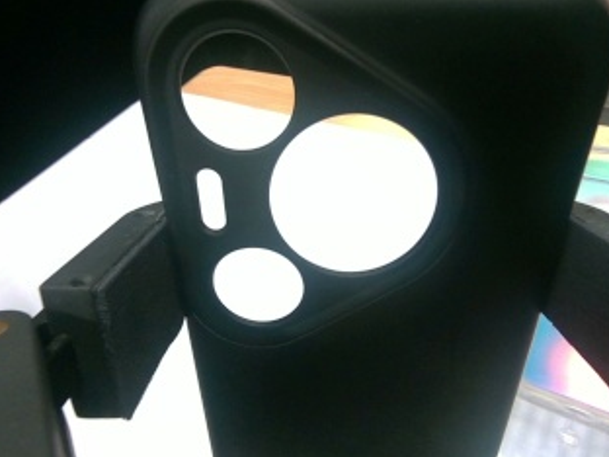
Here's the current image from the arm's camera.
the case near <385, 290> camera range: 8.5 centimetres
the point at <553, 86> depth value: 6.9 centimetres
the point at <63, 250> behind the point at <153, 411> (depth): 14.3 centimetres
lens-to-point at <553, 278> distance: 8.4 centimetres
shallower of the point at <479, 291> and the point at <129, 166>: The point at <479, 291>
the point at <342, 434> depth estimate: 9.6 centimetres
